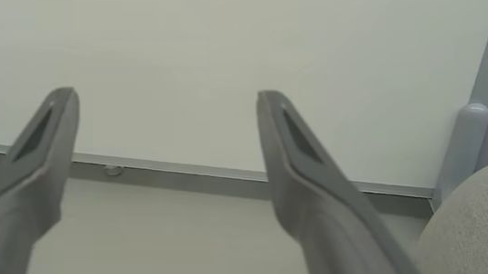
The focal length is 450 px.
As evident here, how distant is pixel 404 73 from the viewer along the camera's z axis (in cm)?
62.2

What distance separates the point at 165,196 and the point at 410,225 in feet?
1.244

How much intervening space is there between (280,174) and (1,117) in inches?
28.56

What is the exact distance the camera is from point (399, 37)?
59.4cm

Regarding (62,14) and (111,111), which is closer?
(62,14)

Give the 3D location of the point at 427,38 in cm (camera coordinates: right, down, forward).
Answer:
(22.6, -12.4, 59.3)

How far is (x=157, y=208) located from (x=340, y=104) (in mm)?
333

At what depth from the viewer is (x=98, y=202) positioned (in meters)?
0.748

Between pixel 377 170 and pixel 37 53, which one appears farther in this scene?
pixel 377 170

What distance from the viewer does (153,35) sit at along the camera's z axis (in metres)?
0.599

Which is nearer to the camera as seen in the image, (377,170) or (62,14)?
(62,14)

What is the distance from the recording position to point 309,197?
9.0 centimetres

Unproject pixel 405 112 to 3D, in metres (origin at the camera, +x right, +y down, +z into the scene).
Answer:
(0.215, -0.036, 0.656)

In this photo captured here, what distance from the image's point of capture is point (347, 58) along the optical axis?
2.007ft

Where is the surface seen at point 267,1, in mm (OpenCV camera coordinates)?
(32, -173, 569)

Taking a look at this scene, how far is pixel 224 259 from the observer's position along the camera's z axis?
2.226ft

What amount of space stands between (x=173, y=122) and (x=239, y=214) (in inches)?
7.32

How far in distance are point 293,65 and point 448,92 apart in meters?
0.198

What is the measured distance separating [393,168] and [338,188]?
2.137 ft

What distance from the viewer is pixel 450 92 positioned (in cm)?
63.5

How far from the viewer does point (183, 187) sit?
0.791 meters
